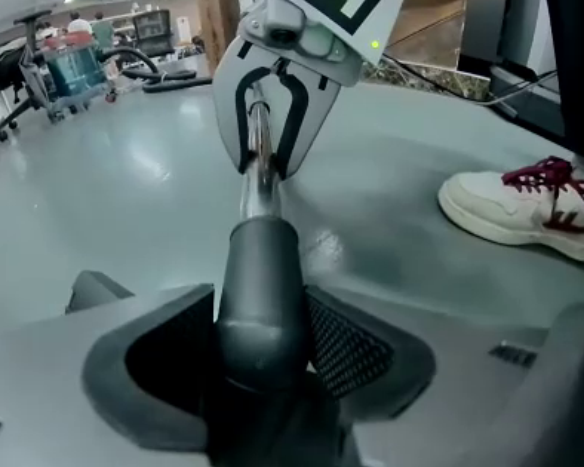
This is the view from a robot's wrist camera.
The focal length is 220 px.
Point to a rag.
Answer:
There isn't a rag in this view.
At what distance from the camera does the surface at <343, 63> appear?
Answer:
The camera is separated from the surface at <343, 63> by 14.8 cm.
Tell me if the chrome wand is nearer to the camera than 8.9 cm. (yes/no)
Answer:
no
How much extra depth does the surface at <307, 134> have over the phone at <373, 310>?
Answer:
I'd need a view that shows the phone, and this one doesn't.
